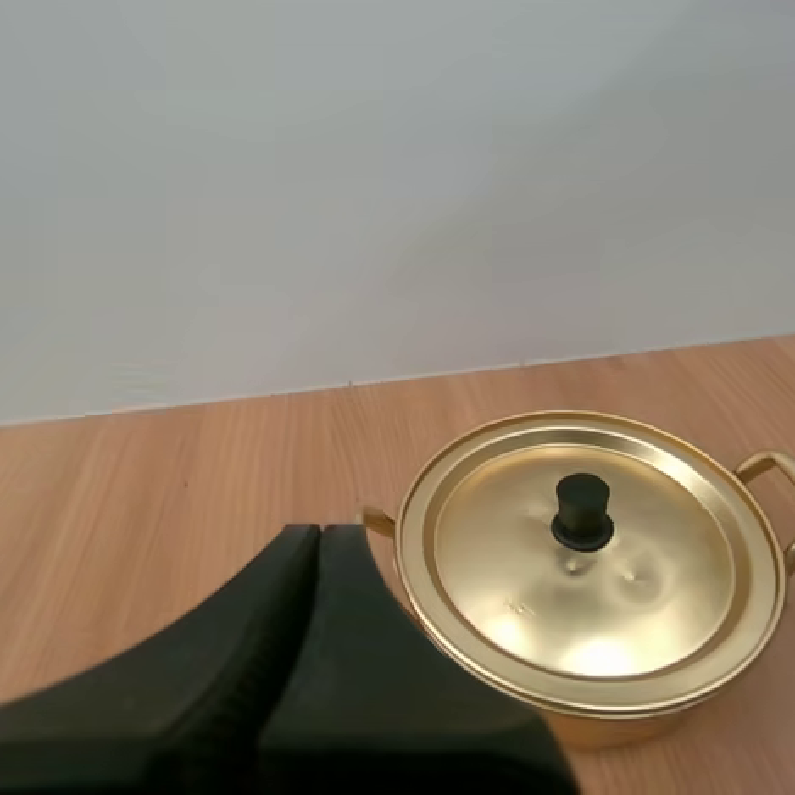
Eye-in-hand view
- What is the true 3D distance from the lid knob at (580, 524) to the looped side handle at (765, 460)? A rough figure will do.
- Straight line: 4 inches.
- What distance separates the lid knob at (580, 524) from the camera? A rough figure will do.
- It's 11 inches away.
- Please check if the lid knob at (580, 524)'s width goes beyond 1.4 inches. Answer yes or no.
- No
